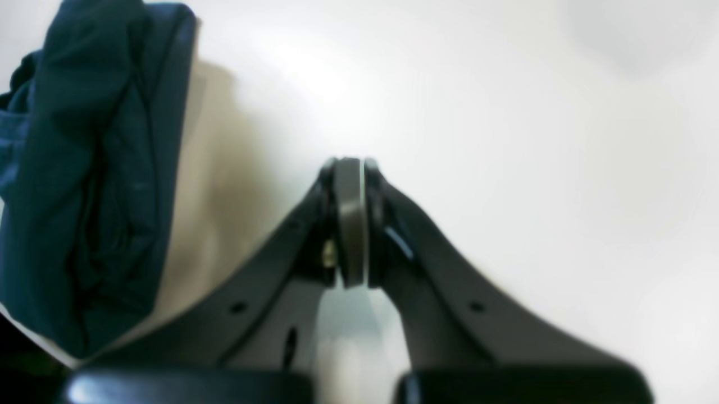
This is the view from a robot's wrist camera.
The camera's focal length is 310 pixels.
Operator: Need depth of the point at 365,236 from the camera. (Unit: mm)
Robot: 94 mm
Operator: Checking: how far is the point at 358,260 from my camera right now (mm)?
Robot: 95 mm
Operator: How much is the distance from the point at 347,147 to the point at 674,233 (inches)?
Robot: 5.7 in
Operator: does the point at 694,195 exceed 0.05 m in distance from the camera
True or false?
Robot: True
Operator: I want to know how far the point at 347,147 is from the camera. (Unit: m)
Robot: 0.165 m
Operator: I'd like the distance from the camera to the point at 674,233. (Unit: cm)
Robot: 11.8 cm
